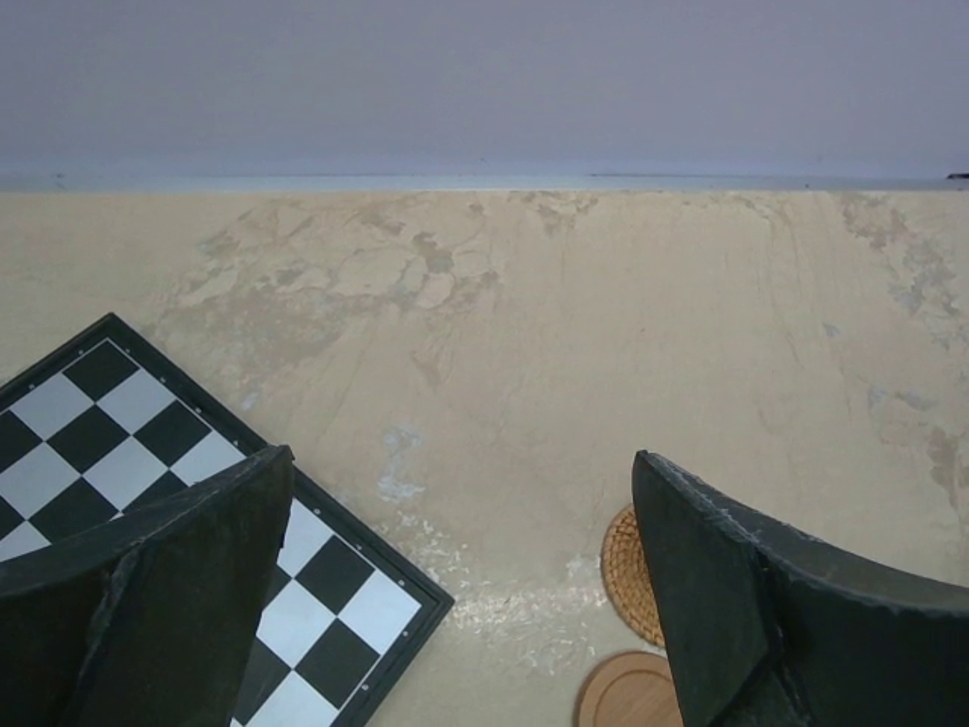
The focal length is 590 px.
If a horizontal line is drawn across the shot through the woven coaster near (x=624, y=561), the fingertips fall above it.
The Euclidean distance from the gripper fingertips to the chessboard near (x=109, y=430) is 33.3 centimetres.
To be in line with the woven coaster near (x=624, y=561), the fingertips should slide 10.0 centimetres right.
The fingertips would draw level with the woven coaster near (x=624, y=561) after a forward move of 9.2 centimetres.
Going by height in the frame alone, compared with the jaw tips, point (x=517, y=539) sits lower.
